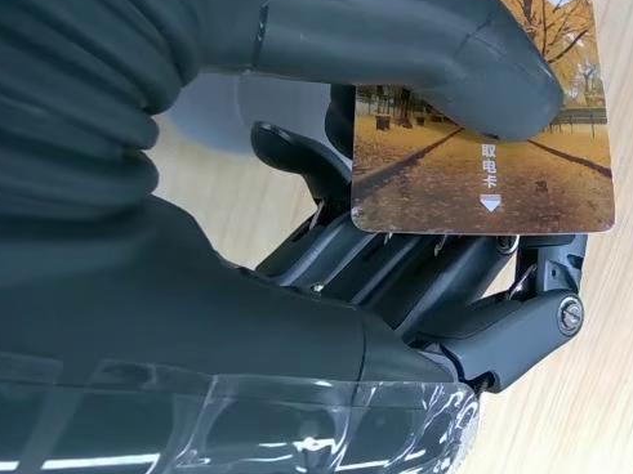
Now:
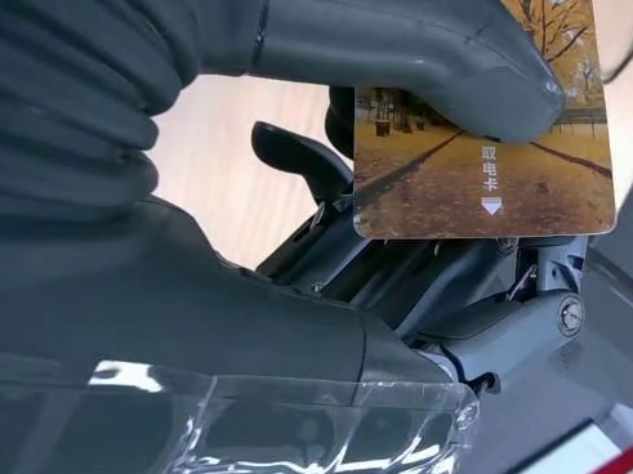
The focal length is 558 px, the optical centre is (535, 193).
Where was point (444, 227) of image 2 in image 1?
moved
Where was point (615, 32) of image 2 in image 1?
out of view
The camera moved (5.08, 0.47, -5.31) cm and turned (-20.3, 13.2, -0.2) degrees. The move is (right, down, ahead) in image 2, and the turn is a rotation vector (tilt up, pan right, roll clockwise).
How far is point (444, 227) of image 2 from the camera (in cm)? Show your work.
In image 1: it moved, so can't triangulate
Depth ≈ 11.1 cm
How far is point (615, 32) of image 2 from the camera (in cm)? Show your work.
In image 1: out of view, so can't triangulate
Depth ≈ 45.9 cm
